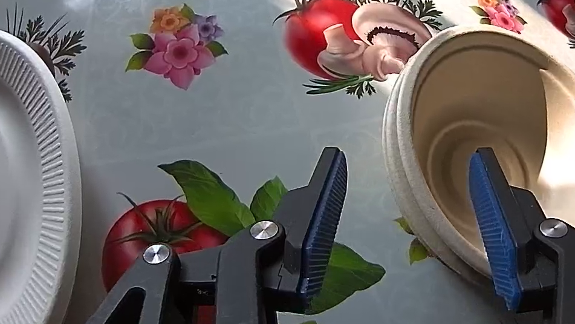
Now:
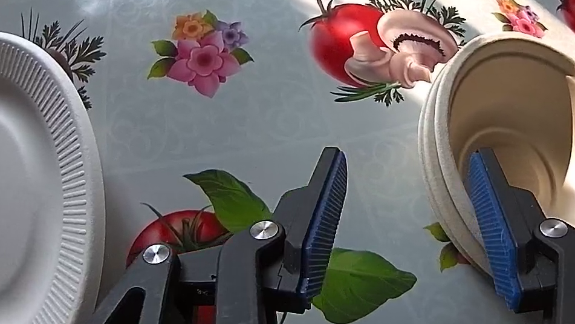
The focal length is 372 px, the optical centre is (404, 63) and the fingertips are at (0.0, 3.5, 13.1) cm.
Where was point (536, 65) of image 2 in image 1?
[510, 58]
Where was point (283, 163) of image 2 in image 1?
[253, 154]
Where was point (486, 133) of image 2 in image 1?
[458, 126]
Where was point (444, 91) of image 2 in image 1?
[409, 83]
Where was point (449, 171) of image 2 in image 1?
[410, 163]
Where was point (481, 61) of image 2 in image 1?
[451, 53]
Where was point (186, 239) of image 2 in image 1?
[159, 228]
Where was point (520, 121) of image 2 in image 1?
[493, 114]
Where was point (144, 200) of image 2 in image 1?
[120, 189]
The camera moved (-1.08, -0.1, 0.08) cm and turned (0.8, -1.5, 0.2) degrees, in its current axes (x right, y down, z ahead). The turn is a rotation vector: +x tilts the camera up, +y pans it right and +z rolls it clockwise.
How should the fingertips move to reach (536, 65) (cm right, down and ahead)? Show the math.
Same point in image 1: (510, 58)
Lens distortion: too large to triangulate
Estimated depth ≈ 19.3 cm
Right of the camera ≈ 7.2 cm
Down from the camera ≈ 0.1 cm
Offset = (right, down, depth) − fingertips = (7.2, 0.1, 19.3) − (0.0, 3.5, 13.1) = (7.2, -3.4, 6.2) cm
Is that point where the fingertips would close? no
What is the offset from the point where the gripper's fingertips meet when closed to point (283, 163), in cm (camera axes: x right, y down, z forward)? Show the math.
Same point in image 1: (253, 154)
Lens distortion: too large to triangulate
Estimated depth ≈ 16.8 cm
Right of the camera ≈ -5.8 cm
Down from the camera ≈ 4.8 cm
Offset = (right, down, depth) − fingertips = (-5.8, 4.8, 16.8) − (0.0, 3.5, 13.1) = (-5.8, 1.3, 3.7) cm
Is that point where the fingertips would close? no
